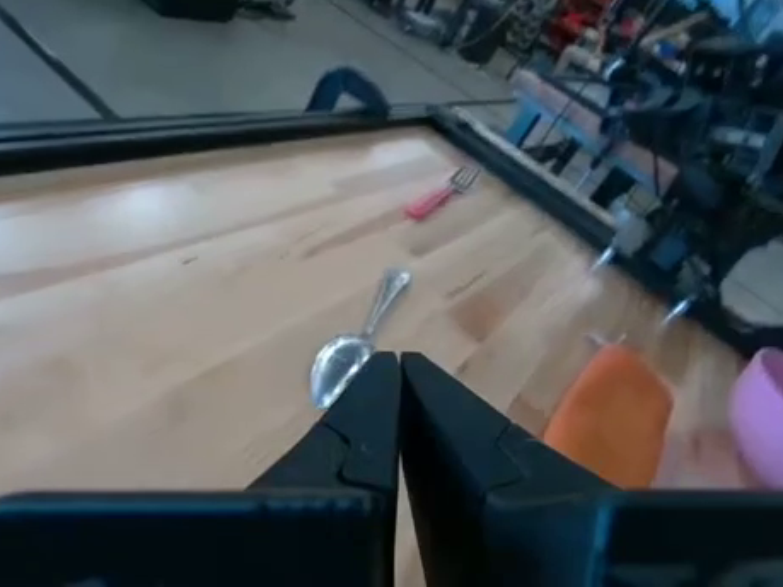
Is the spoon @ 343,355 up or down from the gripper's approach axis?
Down
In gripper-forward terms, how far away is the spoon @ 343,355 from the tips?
0.213 m
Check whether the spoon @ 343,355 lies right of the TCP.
No
